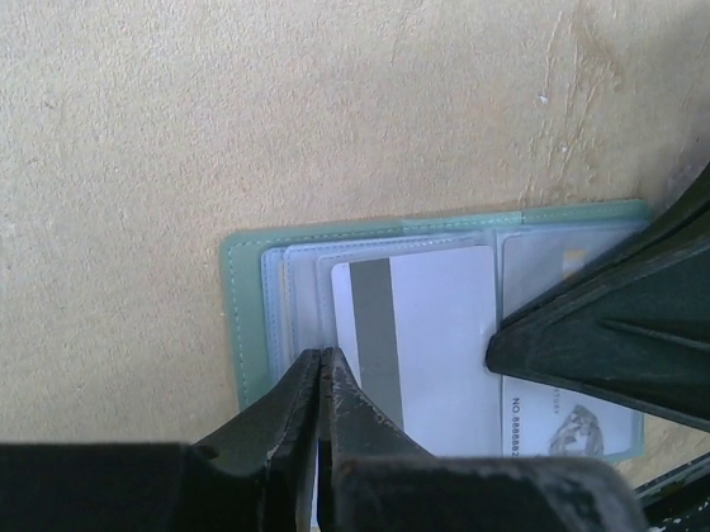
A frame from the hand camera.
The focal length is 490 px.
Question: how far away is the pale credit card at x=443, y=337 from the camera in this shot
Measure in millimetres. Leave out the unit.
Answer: 169

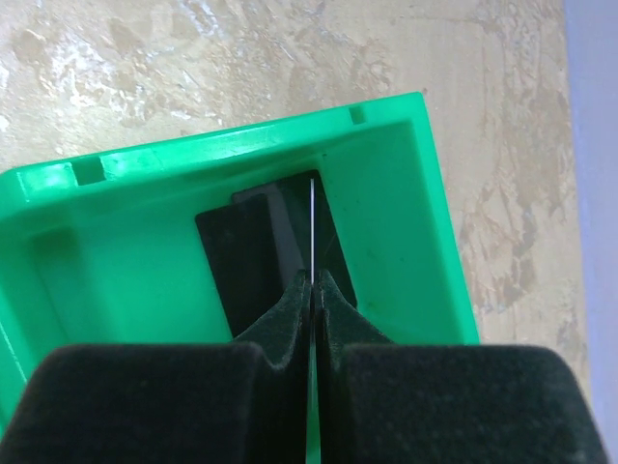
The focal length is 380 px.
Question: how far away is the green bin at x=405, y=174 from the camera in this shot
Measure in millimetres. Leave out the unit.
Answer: 160

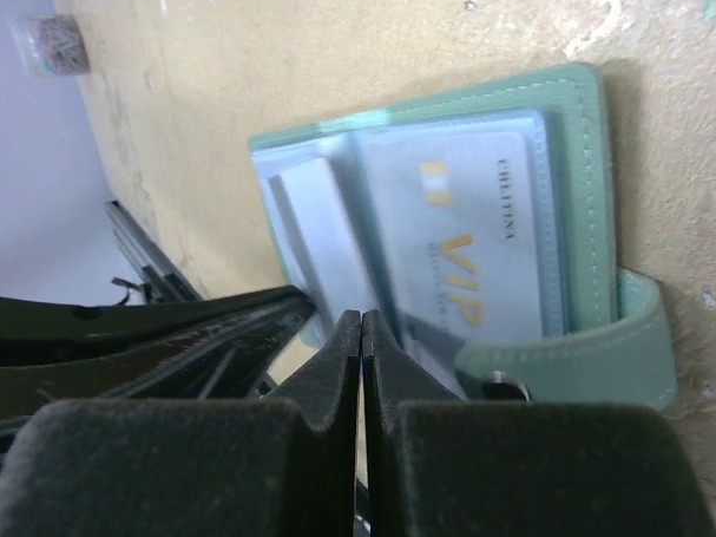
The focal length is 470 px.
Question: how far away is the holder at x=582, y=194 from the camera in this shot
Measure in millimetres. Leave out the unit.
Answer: 92

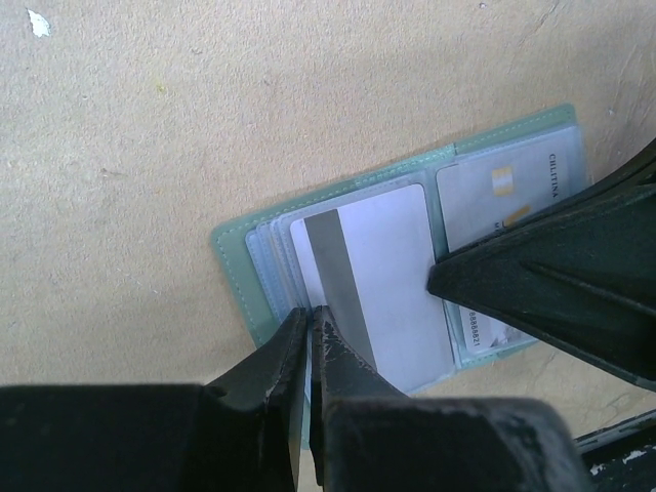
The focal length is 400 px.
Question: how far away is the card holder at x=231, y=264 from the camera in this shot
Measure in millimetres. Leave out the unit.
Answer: 151

